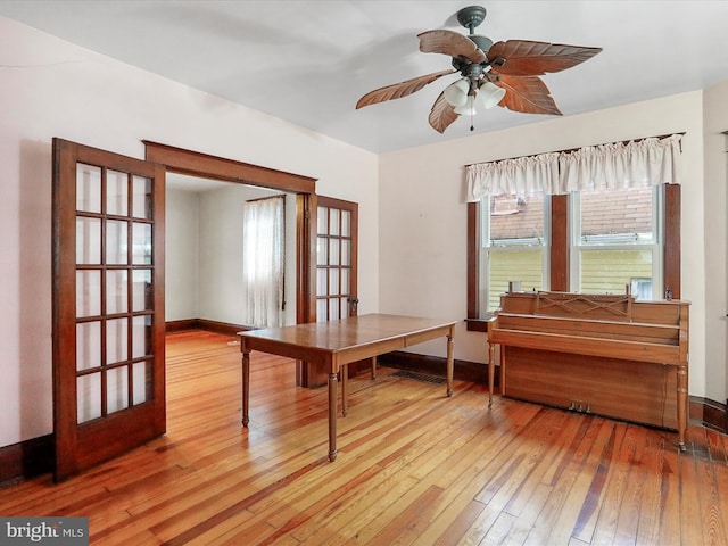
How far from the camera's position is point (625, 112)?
356 cm

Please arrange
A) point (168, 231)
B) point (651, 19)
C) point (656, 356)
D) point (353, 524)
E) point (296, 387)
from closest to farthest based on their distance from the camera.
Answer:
point (353, 524), point (651, 19), point (656, 356), point (296, 387), point (168, 231)

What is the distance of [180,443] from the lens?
2863 mm

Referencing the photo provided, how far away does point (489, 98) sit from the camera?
7.47ft

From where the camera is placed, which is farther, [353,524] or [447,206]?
[447,206]

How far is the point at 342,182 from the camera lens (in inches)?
187

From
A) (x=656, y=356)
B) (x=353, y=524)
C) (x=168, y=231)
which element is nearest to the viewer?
(x=353, y=524)

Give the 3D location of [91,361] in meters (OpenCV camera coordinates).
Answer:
(-1.78, 0.58, 2.59)

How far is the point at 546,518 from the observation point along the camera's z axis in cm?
203

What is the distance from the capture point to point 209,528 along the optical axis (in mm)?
1929

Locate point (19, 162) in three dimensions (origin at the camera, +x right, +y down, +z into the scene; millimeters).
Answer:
(-2067, -666, 2375)

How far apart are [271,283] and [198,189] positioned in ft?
8.93

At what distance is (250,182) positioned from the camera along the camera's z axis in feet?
12.2

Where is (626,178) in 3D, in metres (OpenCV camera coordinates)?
(2.33, -0.84, 3.51)

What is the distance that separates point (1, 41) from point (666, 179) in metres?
4.81

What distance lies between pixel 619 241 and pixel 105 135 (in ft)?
14.2

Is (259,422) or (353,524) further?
(259,422)

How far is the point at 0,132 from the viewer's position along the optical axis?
2.30 meters

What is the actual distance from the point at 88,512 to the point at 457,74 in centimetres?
354

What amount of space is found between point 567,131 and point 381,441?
3359mm

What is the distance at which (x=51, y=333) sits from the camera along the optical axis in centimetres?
244

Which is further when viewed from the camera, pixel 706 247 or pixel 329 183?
pixel 329 183

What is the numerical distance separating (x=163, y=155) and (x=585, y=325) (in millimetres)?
3683
